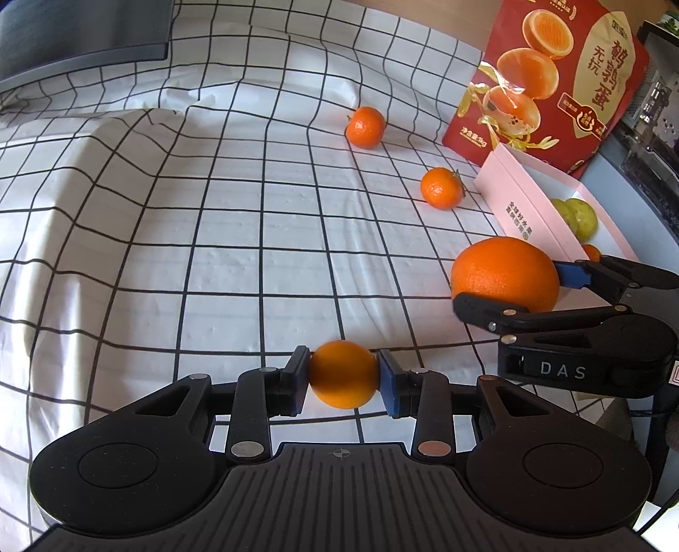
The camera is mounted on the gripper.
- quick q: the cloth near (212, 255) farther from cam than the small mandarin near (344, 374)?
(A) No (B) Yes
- (B) Yes
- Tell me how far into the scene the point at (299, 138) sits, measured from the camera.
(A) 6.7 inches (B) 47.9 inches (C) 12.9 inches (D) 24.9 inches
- (C) 12.9 inches
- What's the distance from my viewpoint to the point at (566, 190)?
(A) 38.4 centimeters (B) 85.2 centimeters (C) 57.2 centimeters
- (A) 38.4 centimeters
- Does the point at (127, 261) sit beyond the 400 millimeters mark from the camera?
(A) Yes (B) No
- (B) No
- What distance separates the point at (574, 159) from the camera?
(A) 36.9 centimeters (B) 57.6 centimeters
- (A) 36.9 centimeters
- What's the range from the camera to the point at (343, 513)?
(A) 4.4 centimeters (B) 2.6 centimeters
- (A) 4.4 centimeters
